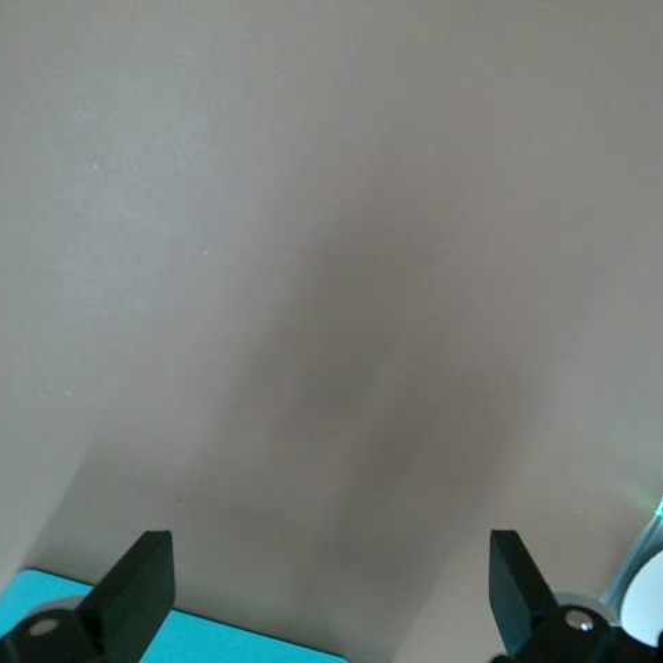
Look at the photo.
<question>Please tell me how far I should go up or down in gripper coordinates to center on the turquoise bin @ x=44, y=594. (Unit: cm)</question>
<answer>down 15.0cm</answer>
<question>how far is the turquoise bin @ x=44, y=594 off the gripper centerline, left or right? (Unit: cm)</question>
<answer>left 23.1cm</answer>
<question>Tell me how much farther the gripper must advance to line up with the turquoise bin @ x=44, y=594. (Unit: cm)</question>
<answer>22.0cm</answer>
